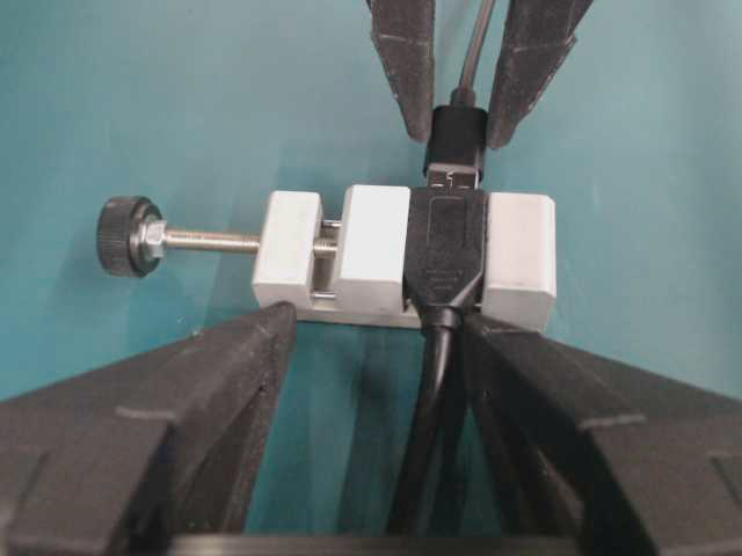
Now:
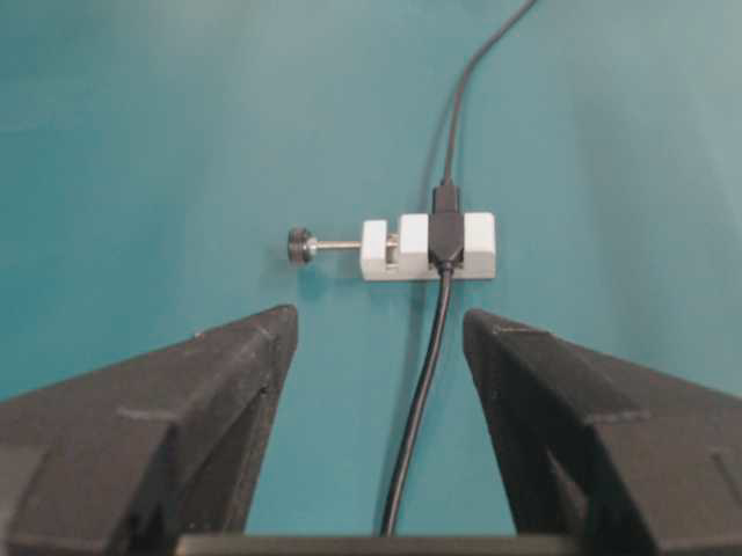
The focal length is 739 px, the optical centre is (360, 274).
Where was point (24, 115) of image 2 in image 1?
out of view
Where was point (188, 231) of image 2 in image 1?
out of view
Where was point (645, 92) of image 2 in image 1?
out of view
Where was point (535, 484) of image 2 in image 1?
on the gripper
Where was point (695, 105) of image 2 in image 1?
out of view
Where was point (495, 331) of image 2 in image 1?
on the gripper
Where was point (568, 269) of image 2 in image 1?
out of view
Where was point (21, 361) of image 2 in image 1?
out of view
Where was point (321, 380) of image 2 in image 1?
out of view
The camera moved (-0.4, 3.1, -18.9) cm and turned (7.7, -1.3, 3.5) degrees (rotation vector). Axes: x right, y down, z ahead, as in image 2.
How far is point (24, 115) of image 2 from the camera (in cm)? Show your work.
Same point in image 1: out of view, so can't triangulate
Estimated depth ≈ 44.7 cm
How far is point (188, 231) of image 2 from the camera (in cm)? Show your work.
Same point in image 1: out of view, so can't triangulate
Estimated depth ≈ 37.4 cm
